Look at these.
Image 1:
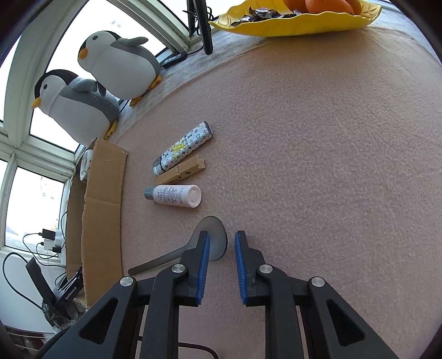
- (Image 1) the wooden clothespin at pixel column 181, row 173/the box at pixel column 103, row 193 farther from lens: The box.
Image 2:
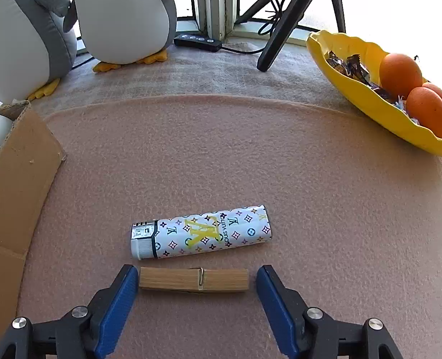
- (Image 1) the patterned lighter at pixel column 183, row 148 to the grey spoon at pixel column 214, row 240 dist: 10 cm.
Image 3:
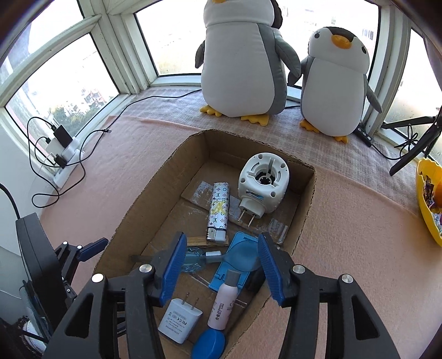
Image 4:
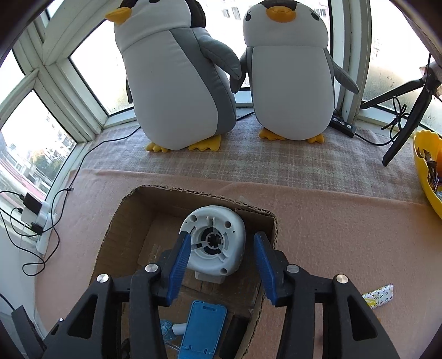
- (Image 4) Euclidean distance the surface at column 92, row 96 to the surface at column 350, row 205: 68 cm.
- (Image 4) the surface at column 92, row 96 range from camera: 36 cm.
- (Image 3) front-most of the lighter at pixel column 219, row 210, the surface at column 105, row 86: The lighter at pixel column 219, row 210.
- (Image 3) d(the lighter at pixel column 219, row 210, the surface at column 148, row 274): 14 cm.
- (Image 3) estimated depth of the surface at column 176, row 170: 22 cm.
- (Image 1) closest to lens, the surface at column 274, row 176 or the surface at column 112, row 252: The surface at column 274, row 176.
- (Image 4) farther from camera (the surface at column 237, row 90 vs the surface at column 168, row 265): The surface at column 237, row 90.
